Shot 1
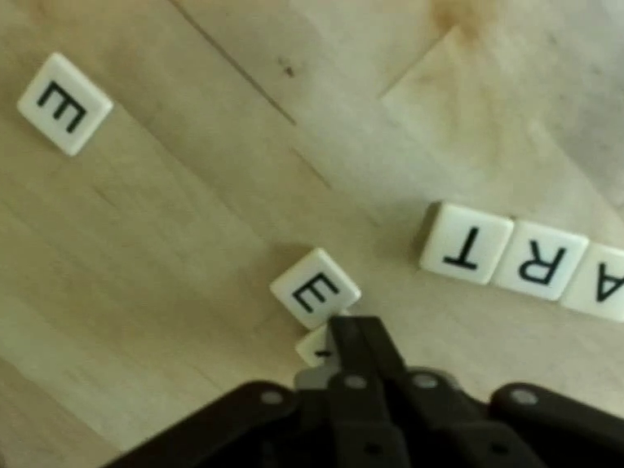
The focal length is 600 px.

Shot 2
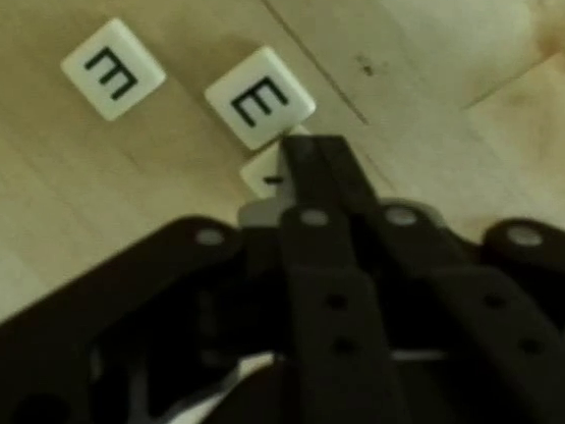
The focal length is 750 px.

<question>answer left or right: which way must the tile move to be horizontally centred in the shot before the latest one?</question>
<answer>Right.</answer>
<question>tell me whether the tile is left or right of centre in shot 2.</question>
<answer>Left.</answer>
